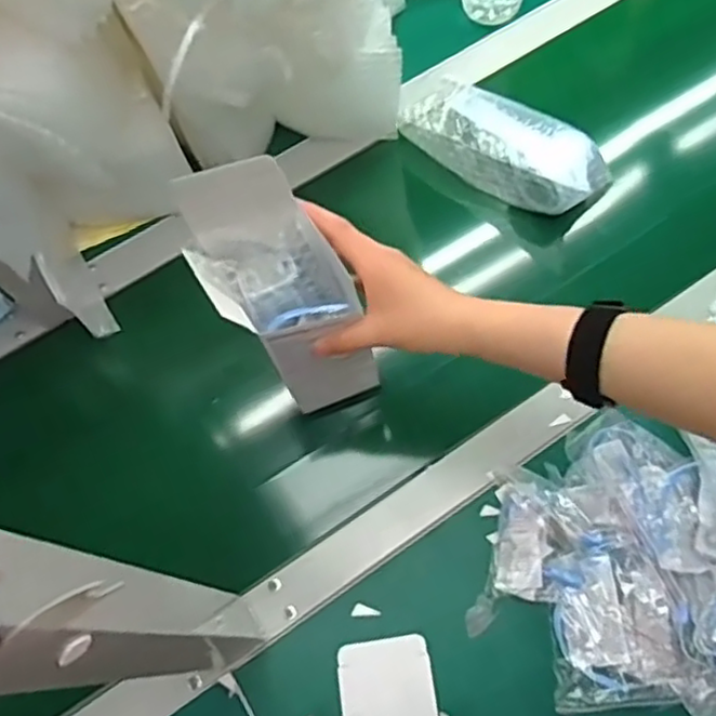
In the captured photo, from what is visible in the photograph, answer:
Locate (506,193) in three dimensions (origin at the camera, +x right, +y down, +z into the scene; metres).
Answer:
(0.146, -0.160, 0.686)

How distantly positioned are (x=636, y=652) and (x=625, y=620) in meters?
0.023

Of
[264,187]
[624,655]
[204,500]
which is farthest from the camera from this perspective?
[204,500]

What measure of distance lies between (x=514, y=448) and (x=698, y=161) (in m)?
0.684

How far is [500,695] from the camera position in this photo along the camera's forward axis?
53.9cm

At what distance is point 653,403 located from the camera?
407 millimetres

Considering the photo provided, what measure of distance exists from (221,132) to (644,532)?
0.504m

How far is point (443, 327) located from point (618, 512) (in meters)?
0.211

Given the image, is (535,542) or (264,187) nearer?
(264,187)

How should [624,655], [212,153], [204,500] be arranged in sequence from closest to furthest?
[624,655]
[212,153]
[204,500]

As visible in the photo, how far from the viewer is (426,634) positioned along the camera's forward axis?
550 mm

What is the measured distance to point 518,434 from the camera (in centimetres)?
60.8

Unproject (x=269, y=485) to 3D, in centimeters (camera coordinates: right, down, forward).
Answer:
(-10.7, 15.7, 90.4)

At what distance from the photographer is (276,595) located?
0.571 meters

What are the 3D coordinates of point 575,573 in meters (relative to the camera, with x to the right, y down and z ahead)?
(0.167, 0.164, 0.543)

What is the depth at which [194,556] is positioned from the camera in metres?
0.873

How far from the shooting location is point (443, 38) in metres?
0.795

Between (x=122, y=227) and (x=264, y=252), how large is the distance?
0.296 metres

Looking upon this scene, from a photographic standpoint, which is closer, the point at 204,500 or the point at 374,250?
the point at 374,250

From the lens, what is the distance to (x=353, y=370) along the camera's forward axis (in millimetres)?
607

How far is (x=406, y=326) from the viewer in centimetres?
47.2

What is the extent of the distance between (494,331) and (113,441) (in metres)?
0.541
